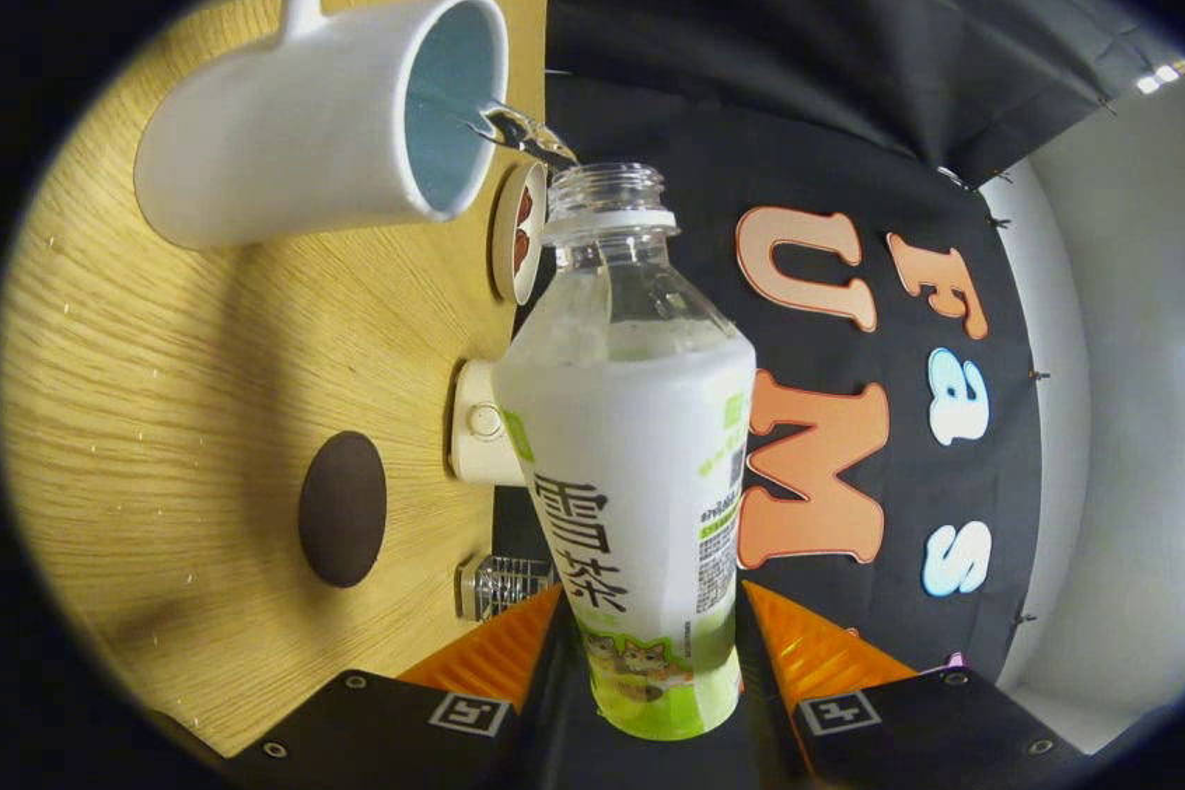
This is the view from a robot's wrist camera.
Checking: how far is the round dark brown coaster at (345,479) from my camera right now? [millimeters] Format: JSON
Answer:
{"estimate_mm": 219}
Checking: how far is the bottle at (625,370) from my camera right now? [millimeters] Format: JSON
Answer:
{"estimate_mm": 76}
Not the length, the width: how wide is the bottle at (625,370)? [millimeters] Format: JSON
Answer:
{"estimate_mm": 46}
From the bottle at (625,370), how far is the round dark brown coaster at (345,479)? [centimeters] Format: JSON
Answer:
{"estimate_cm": 23.6}
